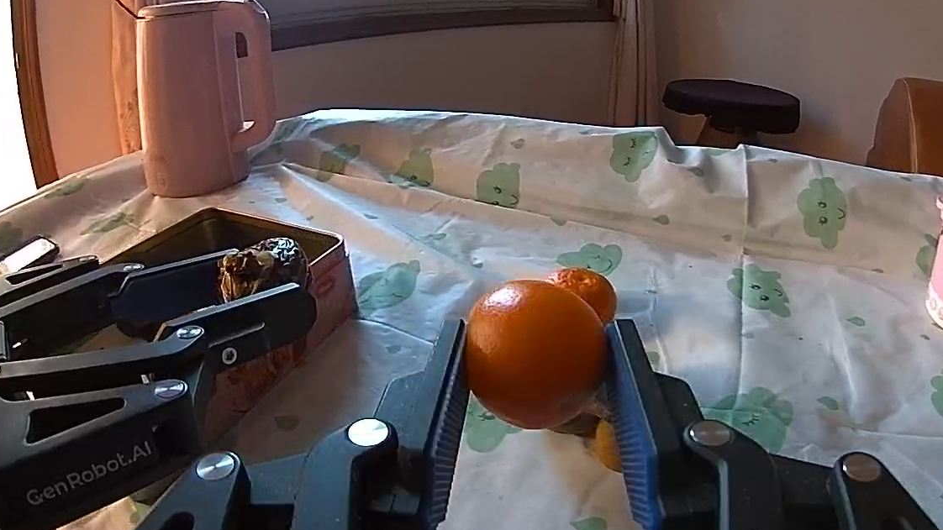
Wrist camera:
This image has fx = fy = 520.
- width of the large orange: 31 mm
